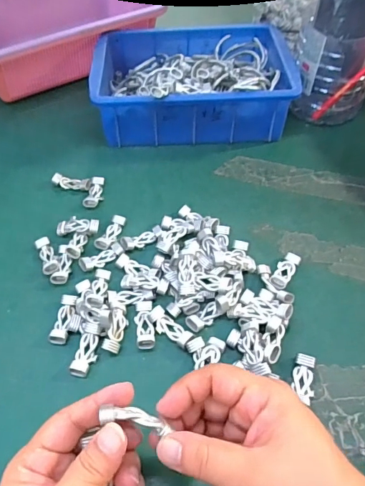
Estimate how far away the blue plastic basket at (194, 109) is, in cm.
53.1
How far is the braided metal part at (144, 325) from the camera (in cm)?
34.8
